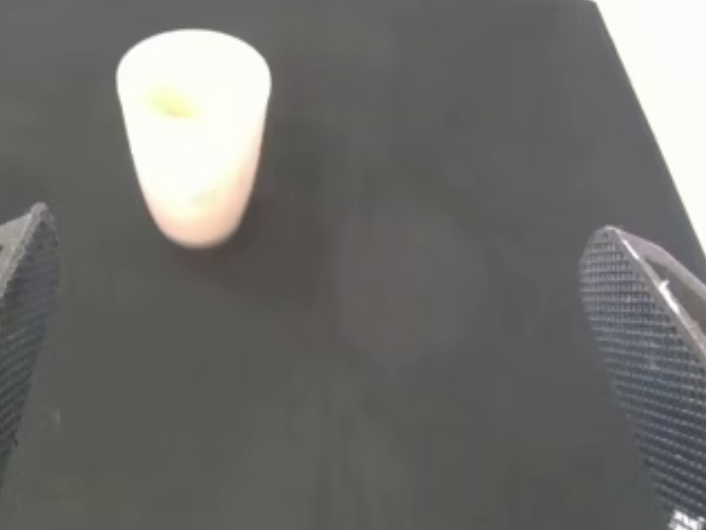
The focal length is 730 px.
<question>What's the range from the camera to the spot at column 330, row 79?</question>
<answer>I'd estimate 22.0 in.</answer>
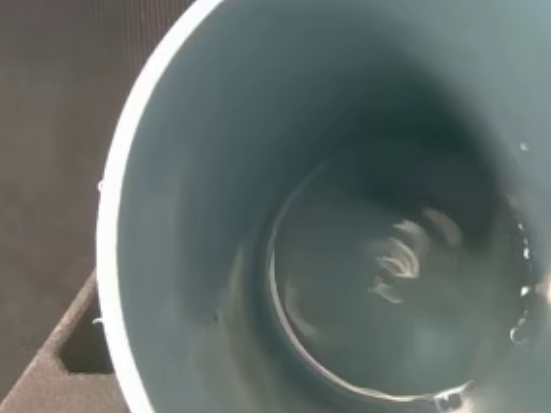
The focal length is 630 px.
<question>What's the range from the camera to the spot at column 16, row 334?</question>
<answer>I'd estimate 8.5 in.</answer>
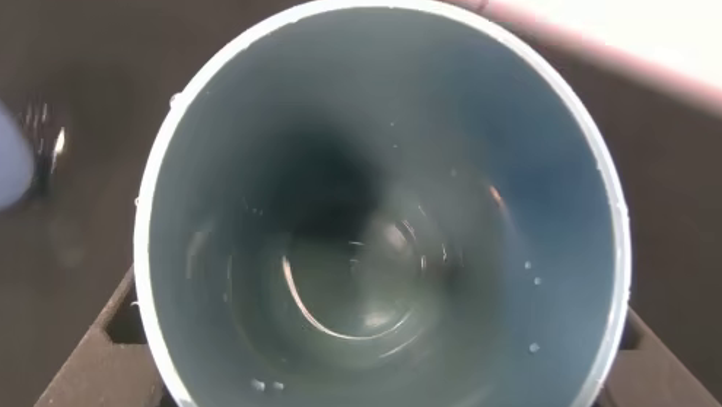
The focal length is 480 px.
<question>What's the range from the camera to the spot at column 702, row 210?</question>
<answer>I'd estimate 16.0 in.</answer>
